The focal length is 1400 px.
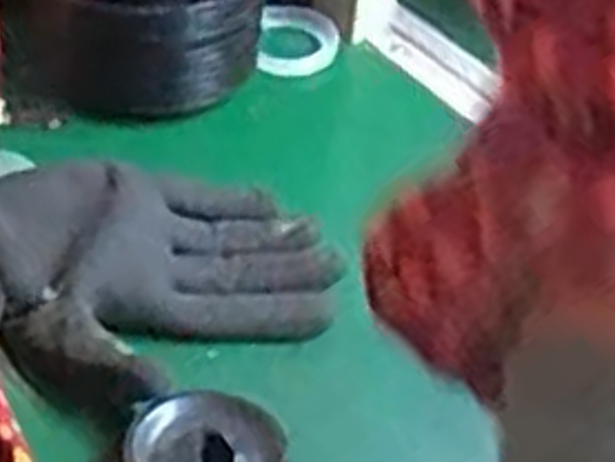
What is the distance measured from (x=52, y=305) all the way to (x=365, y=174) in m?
0.28

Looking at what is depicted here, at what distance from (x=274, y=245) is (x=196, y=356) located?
7.7cm

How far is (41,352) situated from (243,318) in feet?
0.30

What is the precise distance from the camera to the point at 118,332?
58.5 centimetres

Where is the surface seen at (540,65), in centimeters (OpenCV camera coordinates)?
(3.8, -2.7, 23.3)

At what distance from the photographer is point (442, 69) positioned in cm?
80.1

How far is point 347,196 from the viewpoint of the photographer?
831mm

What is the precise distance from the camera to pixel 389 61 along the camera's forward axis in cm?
81.0

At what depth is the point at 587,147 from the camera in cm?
22.2

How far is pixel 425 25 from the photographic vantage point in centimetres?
82.1

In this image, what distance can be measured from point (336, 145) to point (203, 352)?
26.2cm

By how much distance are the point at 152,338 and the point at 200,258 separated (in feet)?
0.18

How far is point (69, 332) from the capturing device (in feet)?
1.89

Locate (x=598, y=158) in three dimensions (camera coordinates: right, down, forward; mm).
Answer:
(44, -11, 219)

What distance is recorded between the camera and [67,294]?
586mm

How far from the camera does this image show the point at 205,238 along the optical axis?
25.10 inches

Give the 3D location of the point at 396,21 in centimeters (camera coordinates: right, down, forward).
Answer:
(5.2, -12.2, 82.0)
